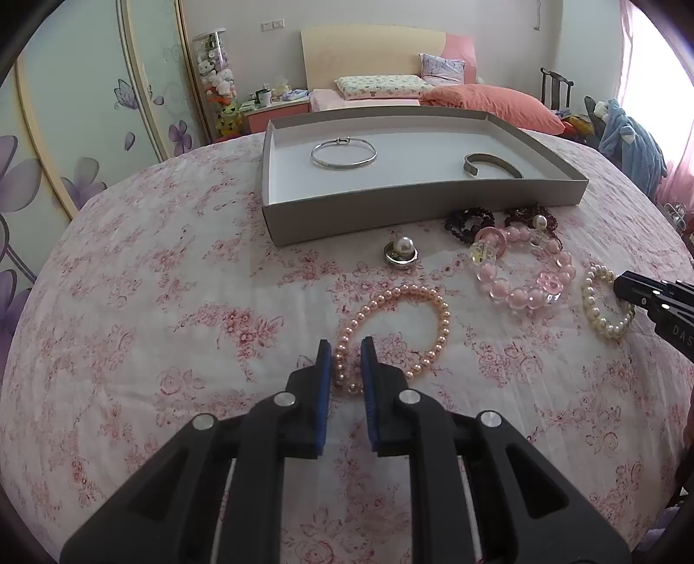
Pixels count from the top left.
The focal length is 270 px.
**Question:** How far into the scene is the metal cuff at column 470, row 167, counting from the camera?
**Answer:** About 226 mm.

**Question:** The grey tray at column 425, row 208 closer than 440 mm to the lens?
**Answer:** Yes.

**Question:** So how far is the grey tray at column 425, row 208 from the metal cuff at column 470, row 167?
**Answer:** About 105 mm.

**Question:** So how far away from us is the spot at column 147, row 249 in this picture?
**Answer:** About 191 mm.

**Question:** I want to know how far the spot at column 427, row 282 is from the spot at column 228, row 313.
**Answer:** About 119 mm.

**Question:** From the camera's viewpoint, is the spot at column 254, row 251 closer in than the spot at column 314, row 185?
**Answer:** Yes.

